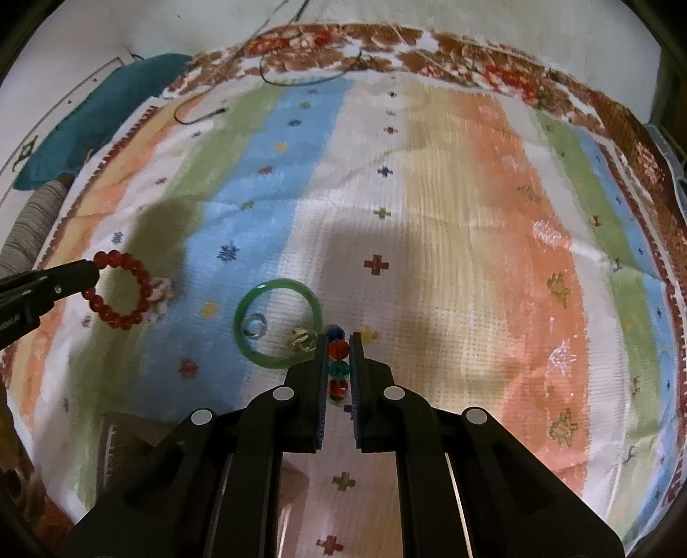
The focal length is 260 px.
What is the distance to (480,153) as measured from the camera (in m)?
0.290

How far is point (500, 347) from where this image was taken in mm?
181

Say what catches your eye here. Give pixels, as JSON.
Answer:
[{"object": "small gold-coloured ring", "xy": [302, 338]}, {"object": "whole ring", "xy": [122, 295]}]

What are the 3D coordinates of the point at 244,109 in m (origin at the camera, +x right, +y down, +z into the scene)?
(-0.178, -0.310, 0.381)

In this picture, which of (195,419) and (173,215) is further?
(173,215)

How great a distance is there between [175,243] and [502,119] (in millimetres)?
547

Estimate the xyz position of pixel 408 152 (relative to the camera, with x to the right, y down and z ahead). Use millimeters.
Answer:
(79, -153, 282)

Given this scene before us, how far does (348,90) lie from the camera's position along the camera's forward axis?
388 mm

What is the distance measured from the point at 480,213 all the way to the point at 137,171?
531 millimetres

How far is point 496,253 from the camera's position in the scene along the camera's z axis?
217 mm

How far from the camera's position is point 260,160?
0.987 ft

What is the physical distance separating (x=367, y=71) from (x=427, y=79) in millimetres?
130

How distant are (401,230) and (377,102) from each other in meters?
0.279

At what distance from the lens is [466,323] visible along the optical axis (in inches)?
7.53

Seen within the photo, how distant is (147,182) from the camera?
0.311 m

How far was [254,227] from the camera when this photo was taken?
0.248 metres

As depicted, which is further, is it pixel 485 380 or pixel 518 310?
pixel 518 310

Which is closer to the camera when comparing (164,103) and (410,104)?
(410,104)
